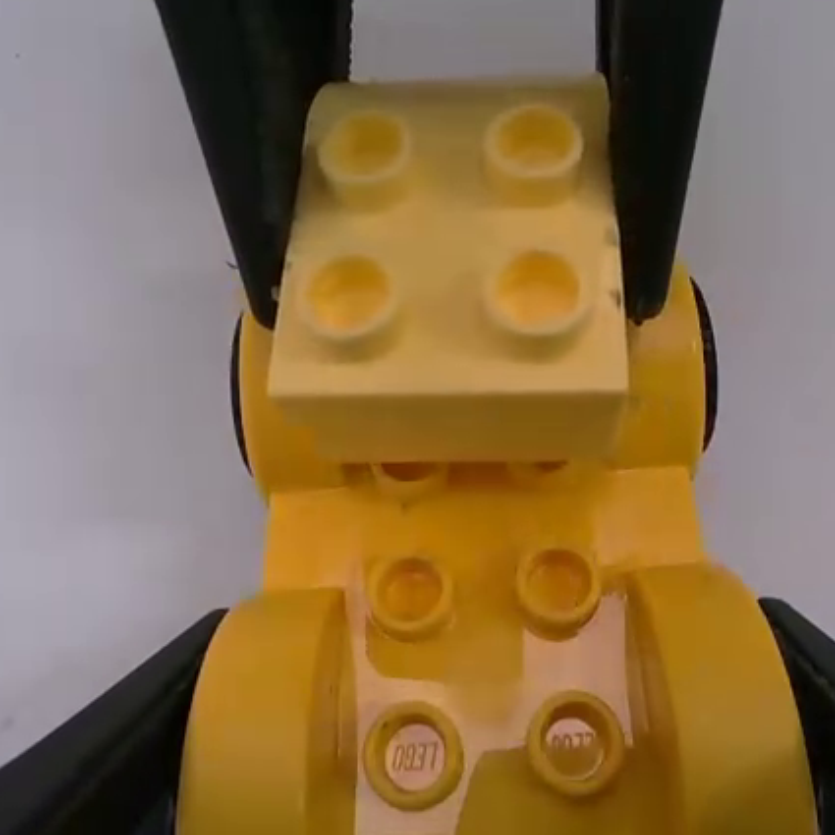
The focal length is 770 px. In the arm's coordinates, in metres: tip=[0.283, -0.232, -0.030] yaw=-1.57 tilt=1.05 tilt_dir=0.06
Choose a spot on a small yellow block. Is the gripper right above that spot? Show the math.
Small yellow block: at (450, 329)
Spot straight below the gripper: (496, 649)
Error right in the picture ≈ 0.000 m
Error up in the picture ≈ 0.020 m
Picture right, in the arm's axes = (cos(yaw), sin(yaw)) = (cos(-1.57), sin(-1.57)) = (0.001, -1.000)
Picture up, in the arm's axes = (-sin(yaw), cos(yaw)) = (1.000, 0.001)
Move = error right × picture right + error up × picture up = 0.000 × (0.001, -1.000) + 0.020 × (1.000, 0.001) = (0.020, 0.000) m
Target = tip + move = (0.283, -0.232) + (0.020, 0.000) = (0.303, -0.232) m
Length of the move = √(0.020² + 0.000²) = 0.02000 m
Lined up (within 0.02 m)? 0.02000 ≥ 0.02, so no
